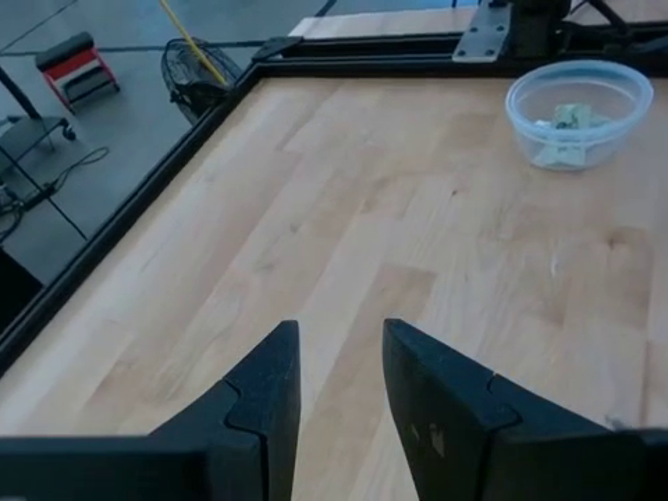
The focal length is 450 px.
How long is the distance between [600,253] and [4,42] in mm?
4966

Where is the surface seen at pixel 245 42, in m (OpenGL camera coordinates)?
(-0.582, 1.363, -2.915)

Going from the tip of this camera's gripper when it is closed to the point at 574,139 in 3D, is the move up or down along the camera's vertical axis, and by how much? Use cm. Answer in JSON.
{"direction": "up", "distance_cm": 10.8}

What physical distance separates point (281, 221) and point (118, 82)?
3347 millimetres

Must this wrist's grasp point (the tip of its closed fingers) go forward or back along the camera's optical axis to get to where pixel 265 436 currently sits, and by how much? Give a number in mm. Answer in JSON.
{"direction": "back", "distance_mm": 53}

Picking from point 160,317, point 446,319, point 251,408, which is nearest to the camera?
point 251,408

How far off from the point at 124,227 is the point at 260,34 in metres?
2.82

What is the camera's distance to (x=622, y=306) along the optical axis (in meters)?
0.32

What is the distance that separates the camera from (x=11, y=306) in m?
1.56

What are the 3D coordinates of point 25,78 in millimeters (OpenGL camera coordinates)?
(-2422, 1354, -3329)

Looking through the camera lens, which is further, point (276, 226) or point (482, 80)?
point (482, 80)

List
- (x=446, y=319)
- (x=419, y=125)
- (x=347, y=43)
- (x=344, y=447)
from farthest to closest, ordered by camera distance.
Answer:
1. (x=347, y=43)
2. (x=419, y=125)
3. (x=446, y=319)
4. (x=344, y=447)

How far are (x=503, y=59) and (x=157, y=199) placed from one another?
1.402 ft

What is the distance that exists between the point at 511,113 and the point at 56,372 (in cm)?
46.5

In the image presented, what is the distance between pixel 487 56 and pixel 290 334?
522 mm

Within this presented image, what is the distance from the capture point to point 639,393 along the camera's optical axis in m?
0.28

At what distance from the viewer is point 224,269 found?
1.402ft

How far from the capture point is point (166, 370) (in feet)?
1.20

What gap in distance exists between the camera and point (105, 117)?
112.03 inches

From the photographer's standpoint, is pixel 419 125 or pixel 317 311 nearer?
pixel 317 311

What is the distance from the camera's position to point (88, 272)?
1.533ft

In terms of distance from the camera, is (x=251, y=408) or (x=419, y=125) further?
(x=419, y=125)

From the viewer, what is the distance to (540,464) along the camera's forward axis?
1.99 inches

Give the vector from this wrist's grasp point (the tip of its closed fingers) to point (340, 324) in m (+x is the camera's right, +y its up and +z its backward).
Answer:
(0.004, -0.039, -0.249)

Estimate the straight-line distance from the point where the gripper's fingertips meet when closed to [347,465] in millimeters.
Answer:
213

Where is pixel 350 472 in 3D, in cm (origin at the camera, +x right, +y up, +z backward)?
(1.0, -14.1, -28.5)

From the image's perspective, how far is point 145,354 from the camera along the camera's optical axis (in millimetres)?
380
